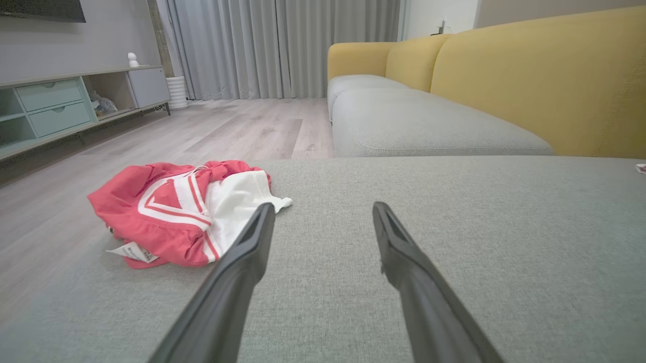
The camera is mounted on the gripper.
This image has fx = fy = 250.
The picture puts the small label near (131, 251) at a depth of 22.4 centimeters.
In camera coordinates, point (213, 220) has a depth of 26.1 centimeters.
From where the picture was taken, point (162, 77) is about 246.0 centimeters away.
The range from the camera to point (302, 124) is 221.7 centimeters.
In this image, the depth of point (283, 242) is roughly 25.0 centimeters.
Taking depth into account, point (162, 77) and the small label near (131, 251) are 294.1 centimeters apart.
